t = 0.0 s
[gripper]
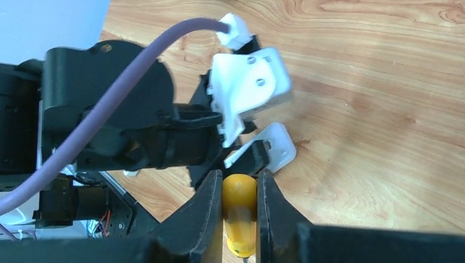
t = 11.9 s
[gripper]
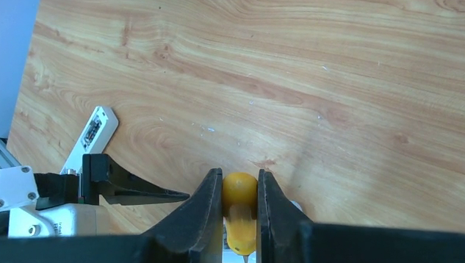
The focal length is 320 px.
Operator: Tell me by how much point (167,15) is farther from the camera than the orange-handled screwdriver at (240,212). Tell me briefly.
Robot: It's 0.263 meters farther away.
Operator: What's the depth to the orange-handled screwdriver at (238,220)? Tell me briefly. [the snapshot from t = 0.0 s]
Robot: 0.123 meters, roughly.
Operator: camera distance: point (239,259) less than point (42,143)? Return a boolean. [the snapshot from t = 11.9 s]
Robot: True
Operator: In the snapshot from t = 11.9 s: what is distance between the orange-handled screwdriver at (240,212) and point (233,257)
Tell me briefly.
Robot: About 0.183 meters.
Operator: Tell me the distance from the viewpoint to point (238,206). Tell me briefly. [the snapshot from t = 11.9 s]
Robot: Around 0.121 meters.
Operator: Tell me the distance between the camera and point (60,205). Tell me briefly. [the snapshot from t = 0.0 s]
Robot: Maybe 0.503 meters.
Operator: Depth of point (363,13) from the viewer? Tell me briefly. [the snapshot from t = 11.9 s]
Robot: About 0.244 meters.
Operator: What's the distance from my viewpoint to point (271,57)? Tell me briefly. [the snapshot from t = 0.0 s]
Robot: The camera is 0.220 meters from point (271,57).
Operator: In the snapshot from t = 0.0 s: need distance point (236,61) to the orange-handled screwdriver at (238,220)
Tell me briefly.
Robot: Approximately 0.131 meters.
